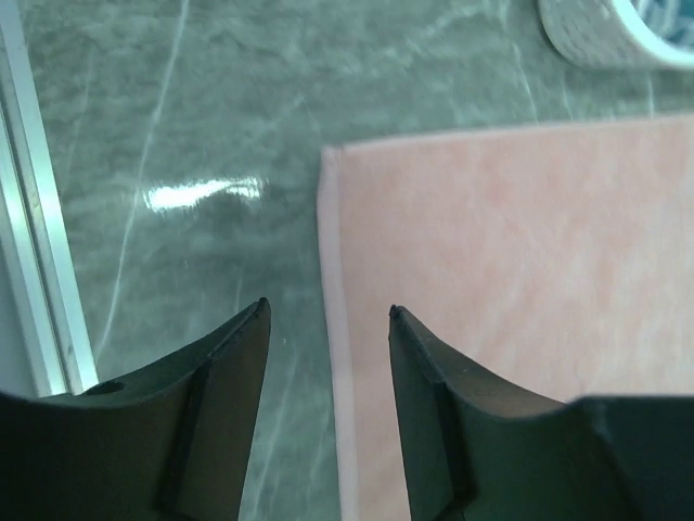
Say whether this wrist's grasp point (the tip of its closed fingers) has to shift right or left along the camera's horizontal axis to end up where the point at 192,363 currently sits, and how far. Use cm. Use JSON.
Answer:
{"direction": "left", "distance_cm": 2.7}

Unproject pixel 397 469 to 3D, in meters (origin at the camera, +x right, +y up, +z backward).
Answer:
(0.042, -0.167, -0.343)

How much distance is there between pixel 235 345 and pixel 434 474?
0.054m

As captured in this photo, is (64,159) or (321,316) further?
(321,316)

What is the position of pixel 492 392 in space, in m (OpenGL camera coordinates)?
(0.027, -0.023, -0.076)

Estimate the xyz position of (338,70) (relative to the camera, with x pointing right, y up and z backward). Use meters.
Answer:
(-0.005, 0.133, -0.291)

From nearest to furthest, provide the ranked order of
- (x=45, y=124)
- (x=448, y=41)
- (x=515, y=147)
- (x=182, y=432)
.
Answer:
1. (x=182, y=432)
2. (x=45, y=124)
3. (x=448, y=41)
4. (x=515, y=147)

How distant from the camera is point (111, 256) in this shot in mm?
266

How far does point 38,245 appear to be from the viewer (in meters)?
0.256

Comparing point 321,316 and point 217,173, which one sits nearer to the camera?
point 217,173

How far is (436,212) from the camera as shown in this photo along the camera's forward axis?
324 mm

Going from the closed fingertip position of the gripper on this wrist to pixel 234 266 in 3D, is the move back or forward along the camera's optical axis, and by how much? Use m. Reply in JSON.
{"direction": "forward", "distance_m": 0.139}

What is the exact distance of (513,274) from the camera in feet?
1.150

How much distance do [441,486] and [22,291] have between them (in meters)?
0.285

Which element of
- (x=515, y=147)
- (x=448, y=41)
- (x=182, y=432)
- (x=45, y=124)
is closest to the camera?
(x=182, y=432)

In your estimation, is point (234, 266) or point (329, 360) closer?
point (234, 266)

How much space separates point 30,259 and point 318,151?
0.193m

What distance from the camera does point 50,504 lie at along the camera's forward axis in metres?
0.045

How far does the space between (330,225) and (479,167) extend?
0.128 meters

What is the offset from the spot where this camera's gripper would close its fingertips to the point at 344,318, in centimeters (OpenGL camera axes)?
(0.5, -2.3, -16.5)

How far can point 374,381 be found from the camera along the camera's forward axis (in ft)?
1.074

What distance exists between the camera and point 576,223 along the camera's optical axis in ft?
1.187

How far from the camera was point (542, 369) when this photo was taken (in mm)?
371

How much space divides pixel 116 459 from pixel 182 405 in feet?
0.057

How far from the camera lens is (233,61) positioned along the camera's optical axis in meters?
0.272

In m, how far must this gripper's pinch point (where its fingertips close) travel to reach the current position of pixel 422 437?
0.068

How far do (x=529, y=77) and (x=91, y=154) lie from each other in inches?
12.62
